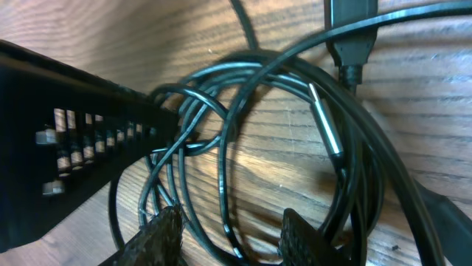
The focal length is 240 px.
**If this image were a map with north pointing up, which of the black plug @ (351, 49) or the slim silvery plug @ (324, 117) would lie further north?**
the black plug

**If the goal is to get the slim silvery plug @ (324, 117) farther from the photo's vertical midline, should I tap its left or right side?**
left

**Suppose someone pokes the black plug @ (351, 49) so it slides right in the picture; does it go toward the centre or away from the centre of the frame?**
away from the centre

